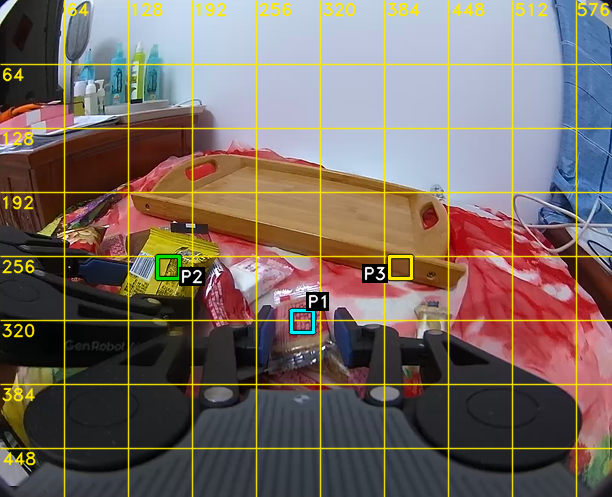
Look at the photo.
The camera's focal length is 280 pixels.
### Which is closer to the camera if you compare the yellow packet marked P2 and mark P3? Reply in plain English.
The yellow packet marked P2 is the nearer one.

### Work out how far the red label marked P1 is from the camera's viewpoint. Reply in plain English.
It's roughly 176 mm from the lens.

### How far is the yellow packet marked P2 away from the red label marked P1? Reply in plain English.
Just about 98 mm.

